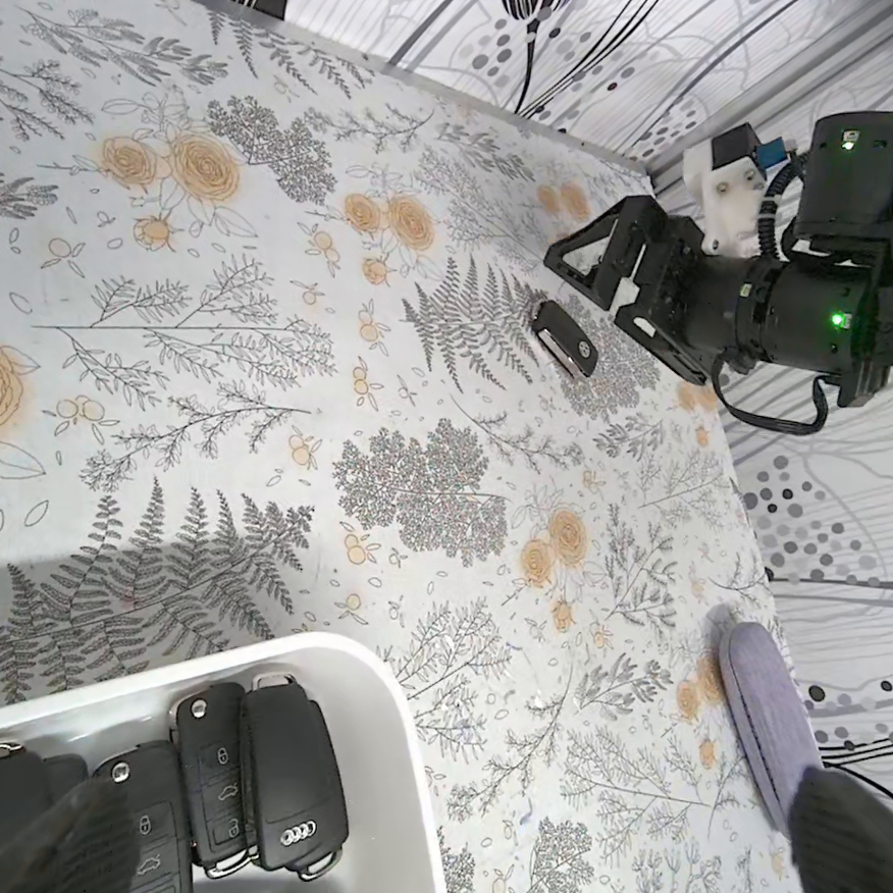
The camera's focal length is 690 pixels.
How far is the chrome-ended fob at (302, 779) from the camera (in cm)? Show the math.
Real size ≈ 4.1 cm
Opposite edges: (244, 791), (339, 772)
Apparent size = √((339 - 244)² + (791 - 772)²) = 97 px
Distance from the camera = focal length × real size / apparent size = 690 × 4.1 / 97 = 29.2 cm
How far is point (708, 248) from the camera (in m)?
0.458
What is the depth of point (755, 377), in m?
0.749
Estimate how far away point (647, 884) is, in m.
0.460
